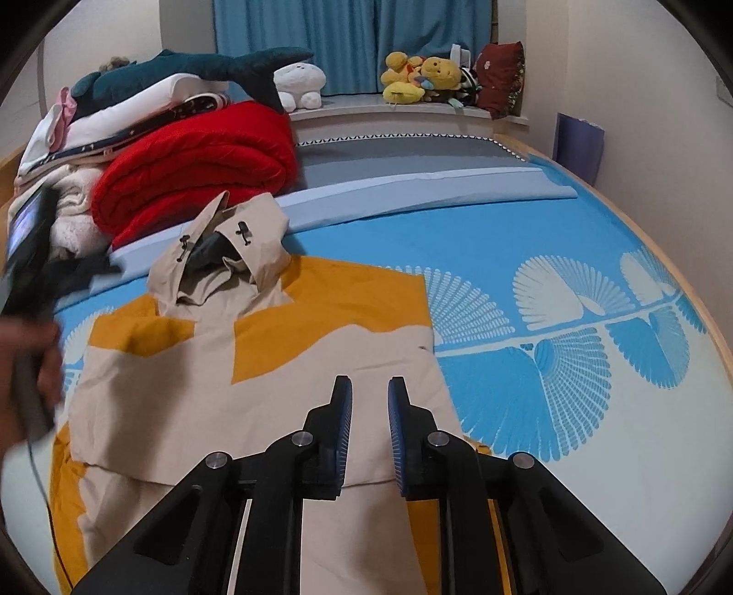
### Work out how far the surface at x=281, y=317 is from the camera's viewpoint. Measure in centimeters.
I'd estimate 30.9 centimeters.

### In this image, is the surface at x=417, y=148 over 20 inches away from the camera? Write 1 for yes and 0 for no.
1

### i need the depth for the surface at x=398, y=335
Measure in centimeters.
That's 28.6 centimeters.

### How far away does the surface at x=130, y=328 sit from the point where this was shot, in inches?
The camera is 12.4 inches from the surface at x=130, y=328.

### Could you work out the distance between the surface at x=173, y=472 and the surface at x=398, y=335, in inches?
~11.4 inches

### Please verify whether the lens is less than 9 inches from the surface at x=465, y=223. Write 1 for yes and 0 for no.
0

